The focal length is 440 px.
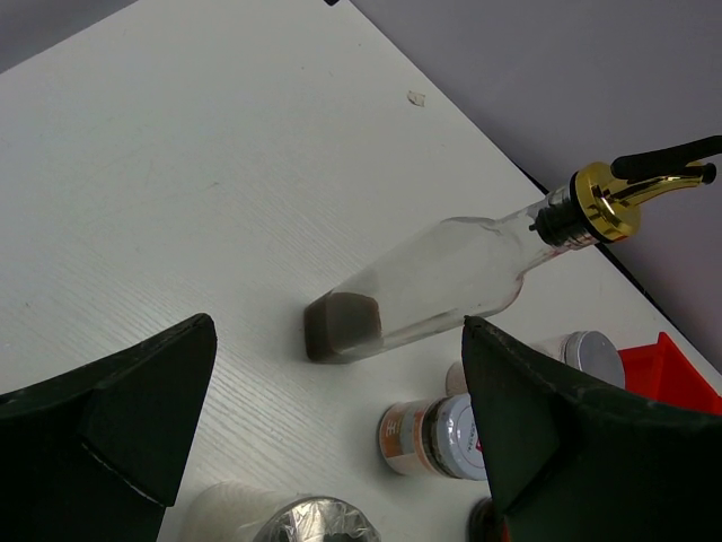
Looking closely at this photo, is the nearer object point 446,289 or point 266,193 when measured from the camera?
point 446,289

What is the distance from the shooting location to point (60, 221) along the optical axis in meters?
0.32

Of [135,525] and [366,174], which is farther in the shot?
[366,174]

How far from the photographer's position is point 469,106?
2.076 feet

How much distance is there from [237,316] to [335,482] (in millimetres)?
156

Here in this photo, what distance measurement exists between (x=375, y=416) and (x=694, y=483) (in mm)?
357

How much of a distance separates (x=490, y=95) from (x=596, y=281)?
307mm

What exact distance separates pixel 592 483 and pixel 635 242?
0.75 metres

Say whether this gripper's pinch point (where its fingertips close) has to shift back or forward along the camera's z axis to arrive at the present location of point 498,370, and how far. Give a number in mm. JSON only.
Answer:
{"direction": "back", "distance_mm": 39}

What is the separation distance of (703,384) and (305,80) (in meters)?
0.60

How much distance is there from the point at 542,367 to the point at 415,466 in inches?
11.32

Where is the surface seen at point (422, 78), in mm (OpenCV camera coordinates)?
(93, -262, 588)

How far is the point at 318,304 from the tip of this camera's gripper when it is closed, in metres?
0.22

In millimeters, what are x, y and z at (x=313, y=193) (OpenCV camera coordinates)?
(-39, -81, 440)

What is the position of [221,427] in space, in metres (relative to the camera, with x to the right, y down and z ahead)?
(-0.097, 0.113, 0.328)

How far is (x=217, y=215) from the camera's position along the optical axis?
382 mm

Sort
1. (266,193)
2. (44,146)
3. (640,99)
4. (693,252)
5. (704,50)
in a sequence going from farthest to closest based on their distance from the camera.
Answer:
(693,252) > (640,99) > (704,50) > (266,193) > (44,146)

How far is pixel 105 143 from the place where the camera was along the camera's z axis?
1.161 feet

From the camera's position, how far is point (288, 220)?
41.5 centimetres

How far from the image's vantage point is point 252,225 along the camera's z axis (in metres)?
0.40

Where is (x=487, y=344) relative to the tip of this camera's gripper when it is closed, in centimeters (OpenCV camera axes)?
(4.2, 0.2, -3.0)

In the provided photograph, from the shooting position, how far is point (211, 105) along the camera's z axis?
16.31 inches

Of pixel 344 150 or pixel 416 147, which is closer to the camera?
pixel 344 150

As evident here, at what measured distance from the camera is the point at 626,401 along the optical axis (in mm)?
76

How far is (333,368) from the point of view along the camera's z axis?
1.277 ft

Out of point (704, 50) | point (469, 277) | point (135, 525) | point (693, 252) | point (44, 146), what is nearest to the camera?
point (135, 525)

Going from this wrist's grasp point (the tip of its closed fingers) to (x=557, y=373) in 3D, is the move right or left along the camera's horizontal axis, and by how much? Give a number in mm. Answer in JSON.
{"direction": "right", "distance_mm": 49}
